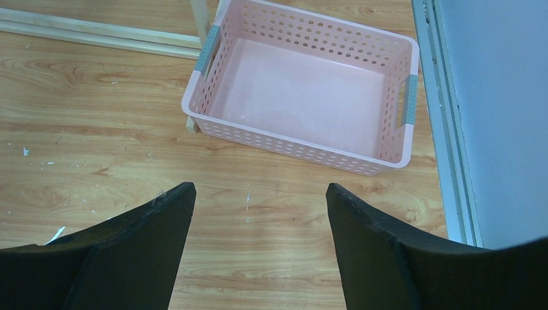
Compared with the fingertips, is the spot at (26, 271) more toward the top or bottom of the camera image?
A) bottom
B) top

A

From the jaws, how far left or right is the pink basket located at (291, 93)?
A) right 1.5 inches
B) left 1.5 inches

A

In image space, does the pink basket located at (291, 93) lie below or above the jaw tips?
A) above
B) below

A

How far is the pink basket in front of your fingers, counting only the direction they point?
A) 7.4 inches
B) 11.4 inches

B

